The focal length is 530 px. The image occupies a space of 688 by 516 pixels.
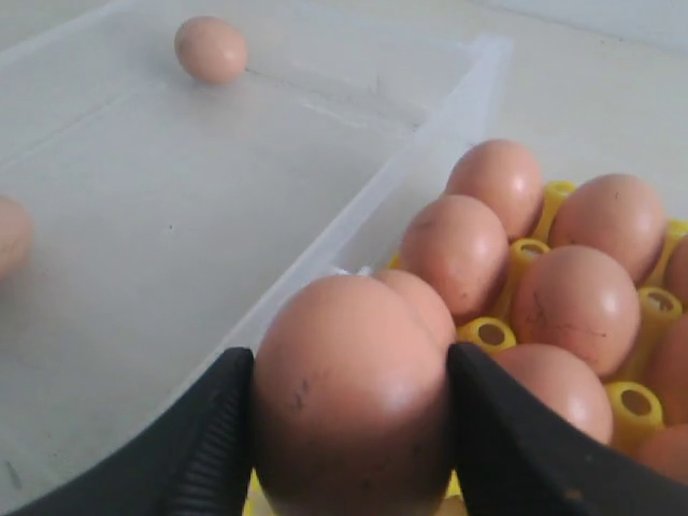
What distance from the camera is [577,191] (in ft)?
0.702

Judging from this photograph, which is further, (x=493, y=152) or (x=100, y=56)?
(x=100, y=56)

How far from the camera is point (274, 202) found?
30.2 centimetres

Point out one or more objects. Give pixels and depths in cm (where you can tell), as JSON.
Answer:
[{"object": "seated egg", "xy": [425, 302], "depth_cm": 17.0}, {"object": "clear box", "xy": [430, 141]}, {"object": "yellow tray", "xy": [493, 334], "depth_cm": 18.6}]

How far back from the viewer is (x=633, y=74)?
0.400 metres

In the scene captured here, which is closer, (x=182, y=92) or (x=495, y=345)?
(x=495, y=345)

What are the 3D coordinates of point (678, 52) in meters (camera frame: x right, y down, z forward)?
(0.264, -0.145, 0.419)

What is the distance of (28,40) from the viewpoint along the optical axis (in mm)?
422

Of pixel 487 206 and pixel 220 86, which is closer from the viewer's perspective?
pixel 487 206

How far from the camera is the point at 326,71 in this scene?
1.171 feet

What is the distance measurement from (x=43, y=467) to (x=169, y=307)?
3.12 inches

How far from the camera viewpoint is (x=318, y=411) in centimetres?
8.9

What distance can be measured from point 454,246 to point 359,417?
111mm

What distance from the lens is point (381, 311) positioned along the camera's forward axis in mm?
100

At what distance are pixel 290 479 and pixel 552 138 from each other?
1.022 ft

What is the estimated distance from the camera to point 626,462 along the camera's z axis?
72mm

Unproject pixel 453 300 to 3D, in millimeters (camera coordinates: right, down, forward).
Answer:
(40, 23, 193)

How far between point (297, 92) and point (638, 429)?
294 millimetres
